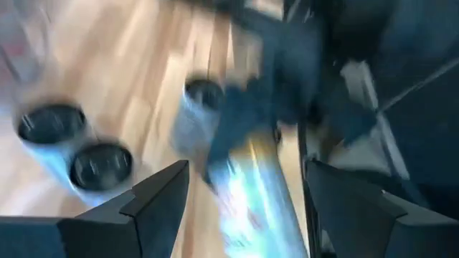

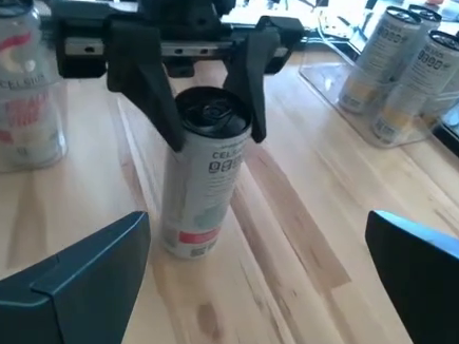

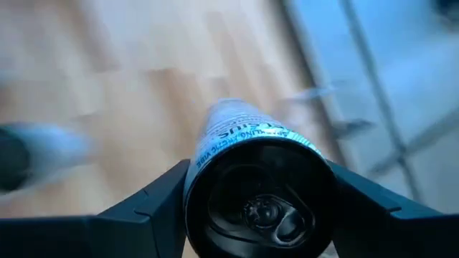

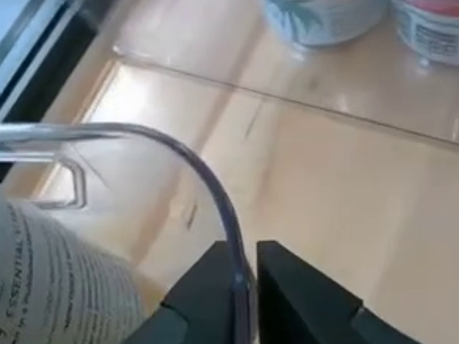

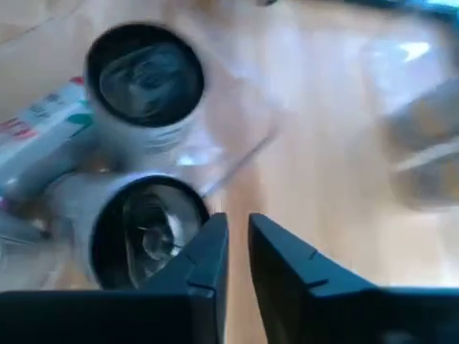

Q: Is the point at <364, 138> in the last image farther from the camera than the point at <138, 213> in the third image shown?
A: Yes
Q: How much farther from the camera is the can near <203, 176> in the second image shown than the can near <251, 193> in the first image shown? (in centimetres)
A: 8.2
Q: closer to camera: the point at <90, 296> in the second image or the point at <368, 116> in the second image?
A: point at <90, 296> in the second image
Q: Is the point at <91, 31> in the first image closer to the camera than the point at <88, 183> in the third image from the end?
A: No
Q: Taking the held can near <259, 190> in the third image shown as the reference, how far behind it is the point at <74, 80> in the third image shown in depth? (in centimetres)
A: 25.3
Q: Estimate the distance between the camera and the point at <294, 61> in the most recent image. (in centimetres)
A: 38.2
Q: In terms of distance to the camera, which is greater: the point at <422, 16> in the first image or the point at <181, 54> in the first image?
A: point at <181, 54> in the first image
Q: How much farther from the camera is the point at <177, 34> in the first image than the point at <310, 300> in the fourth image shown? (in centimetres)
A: 45.6
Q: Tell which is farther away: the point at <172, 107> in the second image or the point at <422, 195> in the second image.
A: point at <422, 195> in the second image
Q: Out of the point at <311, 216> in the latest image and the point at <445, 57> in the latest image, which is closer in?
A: point at <311, 216> in the latest image
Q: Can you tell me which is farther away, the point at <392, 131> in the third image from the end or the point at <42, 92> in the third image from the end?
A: point at <392, 131> in the third image from the end
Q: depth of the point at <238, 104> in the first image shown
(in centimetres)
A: 15.9
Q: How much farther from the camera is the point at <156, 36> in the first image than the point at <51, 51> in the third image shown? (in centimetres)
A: 18.1
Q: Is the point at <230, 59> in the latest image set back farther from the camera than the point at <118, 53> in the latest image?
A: Yes
